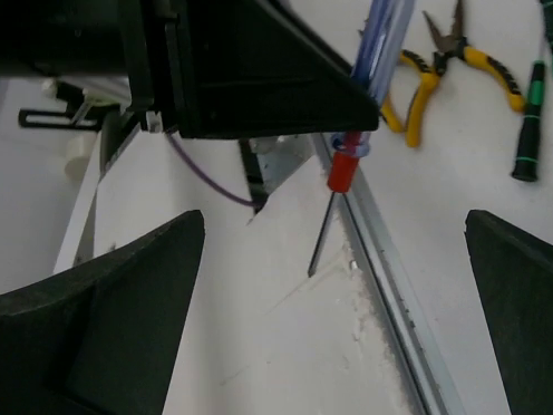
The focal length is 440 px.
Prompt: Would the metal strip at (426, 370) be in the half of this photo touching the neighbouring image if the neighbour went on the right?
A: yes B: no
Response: A

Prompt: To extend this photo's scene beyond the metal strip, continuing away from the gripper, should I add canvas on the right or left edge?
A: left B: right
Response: B

